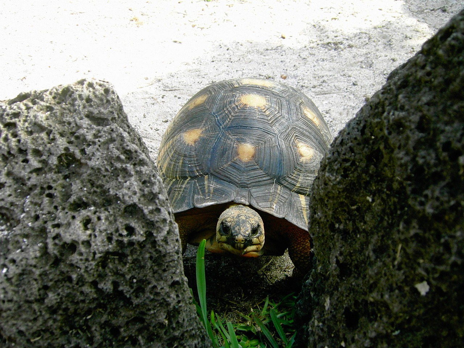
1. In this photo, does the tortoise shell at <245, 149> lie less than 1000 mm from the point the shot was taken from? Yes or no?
yes
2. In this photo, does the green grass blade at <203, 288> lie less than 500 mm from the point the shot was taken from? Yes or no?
no
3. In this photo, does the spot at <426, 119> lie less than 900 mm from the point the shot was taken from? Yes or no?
yes
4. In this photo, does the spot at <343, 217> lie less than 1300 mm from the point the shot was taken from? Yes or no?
yes
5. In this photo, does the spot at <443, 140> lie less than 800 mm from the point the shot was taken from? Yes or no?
yes
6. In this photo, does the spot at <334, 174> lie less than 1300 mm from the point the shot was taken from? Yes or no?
yes
